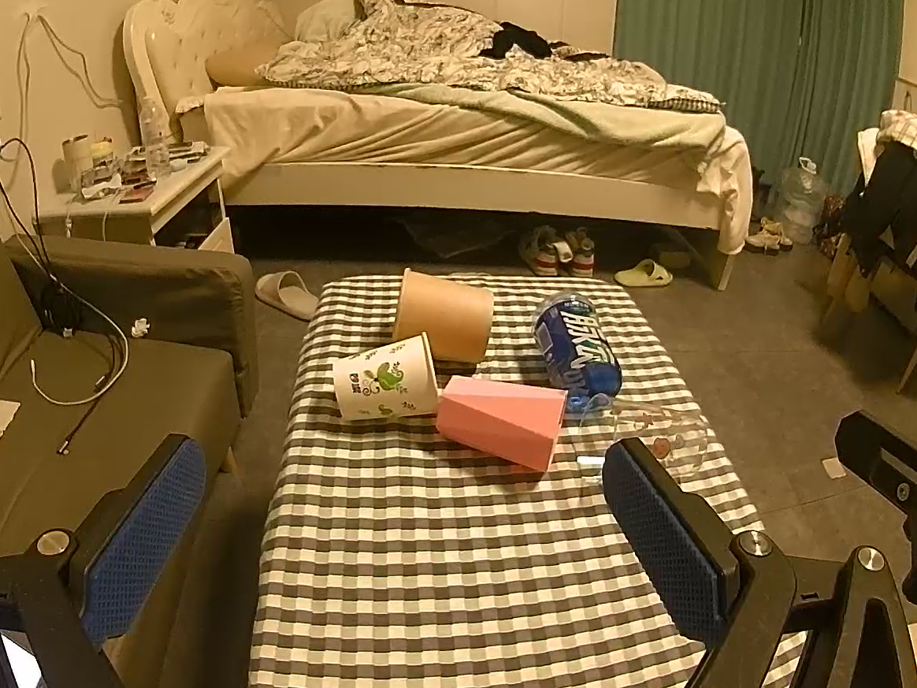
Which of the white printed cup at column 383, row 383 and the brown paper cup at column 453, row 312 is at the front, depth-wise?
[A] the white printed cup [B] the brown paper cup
[A] the white printed cup
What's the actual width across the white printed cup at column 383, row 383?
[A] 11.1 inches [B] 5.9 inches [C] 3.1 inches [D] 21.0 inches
[C] 3.1 inches
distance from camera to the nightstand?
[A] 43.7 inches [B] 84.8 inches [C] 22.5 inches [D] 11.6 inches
[A] 43.7 inches
